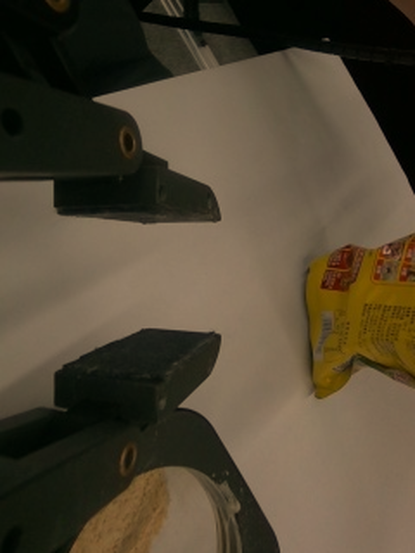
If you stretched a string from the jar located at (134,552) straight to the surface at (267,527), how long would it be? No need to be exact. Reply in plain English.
roughly 8 cm

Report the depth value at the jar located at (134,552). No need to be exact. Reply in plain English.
Looks like 17 cm.

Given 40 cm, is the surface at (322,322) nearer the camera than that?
yes

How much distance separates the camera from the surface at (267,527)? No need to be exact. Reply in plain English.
It's roughly 13 cm from the lens.

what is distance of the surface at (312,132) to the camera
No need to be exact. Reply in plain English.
34 cm or so.

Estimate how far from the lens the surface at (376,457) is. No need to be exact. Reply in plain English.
The surface at (376,457) sits about 29 cm away.

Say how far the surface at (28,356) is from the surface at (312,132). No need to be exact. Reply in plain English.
I get 30 cm.

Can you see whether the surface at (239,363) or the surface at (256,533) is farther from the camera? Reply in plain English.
The surface at (239,363).

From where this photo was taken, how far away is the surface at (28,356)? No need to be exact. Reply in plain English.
Roughly 17 cm.

